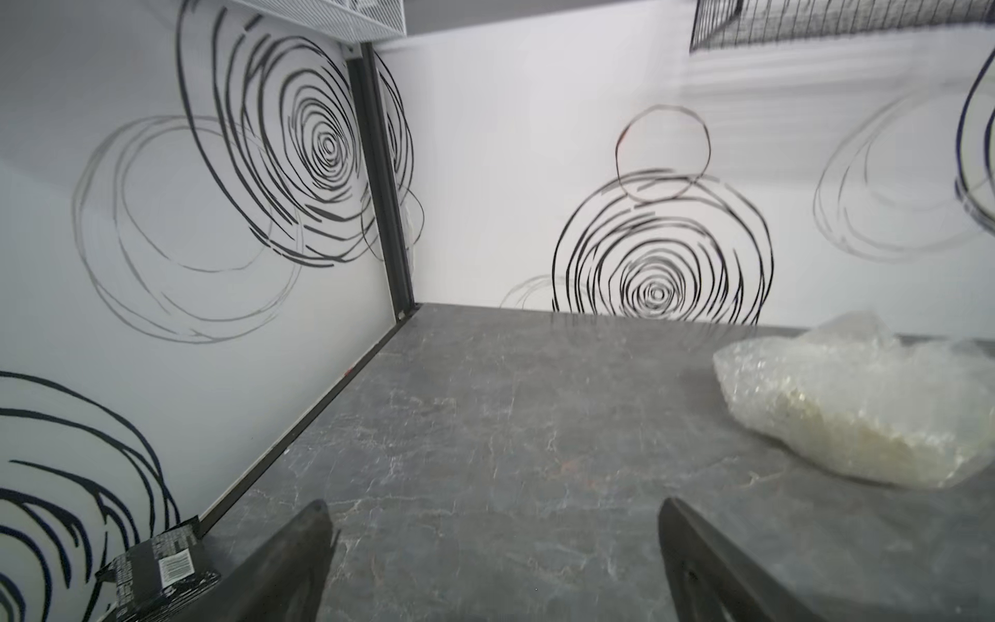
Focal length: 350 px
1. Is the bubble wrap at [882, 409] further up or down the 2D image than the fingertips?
up
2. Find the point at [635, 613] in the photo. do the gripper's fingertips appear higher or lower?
higher
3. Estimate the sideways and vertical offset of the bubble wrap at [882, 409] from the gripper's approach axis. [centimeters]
right: 25.7 centimeters, then down: 6.8 centimeters
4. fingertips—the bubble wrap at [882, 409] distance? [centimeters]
28.9 centimeters
